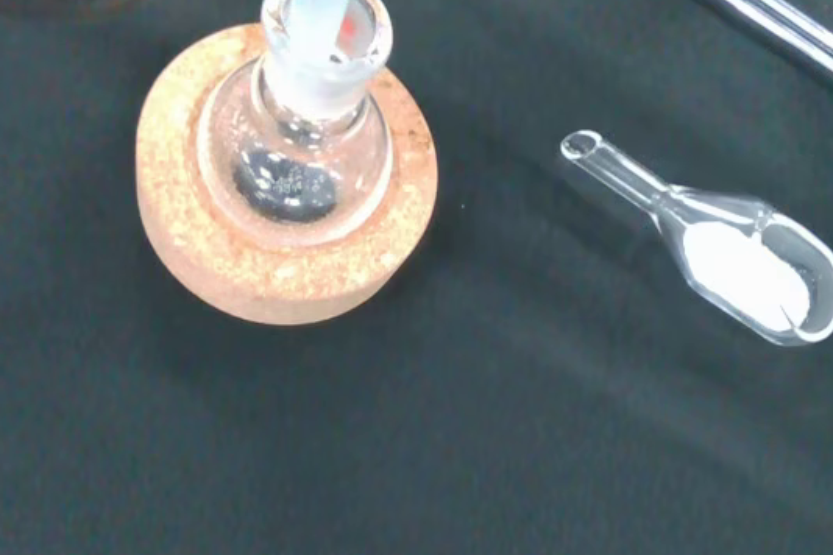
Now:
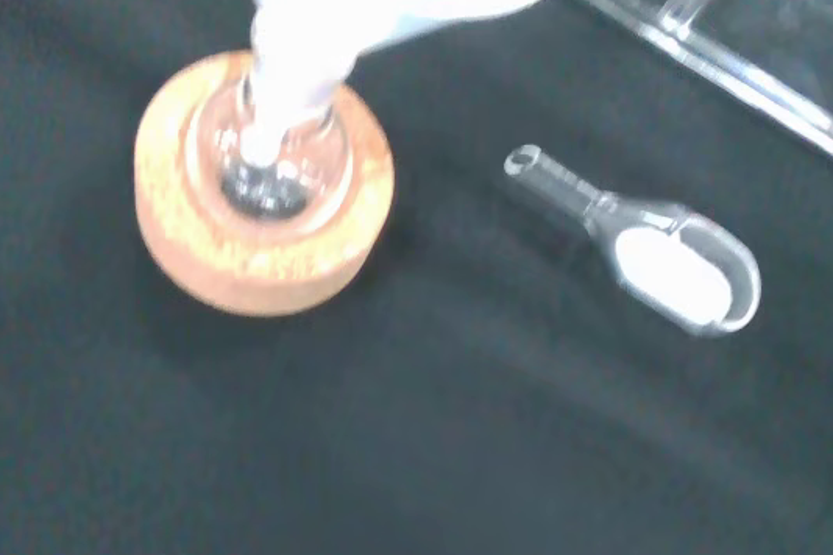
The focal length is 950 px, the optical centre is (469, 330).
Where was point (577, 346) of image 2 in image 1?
[639, 357]
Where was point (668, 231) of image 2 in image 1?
[744, 230]
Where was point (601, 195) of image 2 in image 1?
[669, 189]
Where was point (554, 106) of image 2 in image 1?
[614, 76]
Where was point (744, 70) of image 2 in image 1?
[823, 37]
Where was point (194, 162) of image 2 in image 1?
[206, 156]
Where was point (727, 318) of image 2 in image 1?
[807, 326]
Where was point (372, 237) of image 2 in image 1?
[413, 240]
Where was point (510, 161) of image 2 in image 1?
[567, 145]
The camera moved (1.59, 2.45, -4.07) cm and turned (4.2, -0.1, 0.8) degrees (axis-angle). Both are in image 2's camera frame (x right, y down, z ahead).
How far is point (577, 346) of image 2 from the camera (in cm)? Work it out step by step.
In image 1: (639, 357)
Lens distortion: small
Without the rotation = (639, 357) rotated by (-4.2, 0.1, -0.8) degrees = (642, 425)
Shift in y = 425 − 346 = 79 px
Pixels from centre = 425 − 330 = 95 px
Depth = (focal length × move down − pixels from centre × move ahead) / shift = (950 × 2.45 − 95 × (-4.07)) / 79 = (2327.5 − (-386.65)) / 79 = 2714.15 / 79 = 34.4 cm
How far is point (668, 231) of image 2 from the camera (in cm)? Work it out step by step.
In image 1: (744, 230)
Lens distortion: small
Without the rotation = (744, 230) rotated by (-4.2, 0.1, -0.8) degrees = (743, 296)
Shift in x = 743 − 668 = 75 px
Pixels from centre = 743 − 469 = 274 px
Depth = (focal length × move right − pixels from centre × move ahead) / shift = (950 × 1.59 − 274 × (-4.07)) / 75 = (1510.5 − (-1115.18)) / 75 = 2625.68 / 75 = 35.0 cm
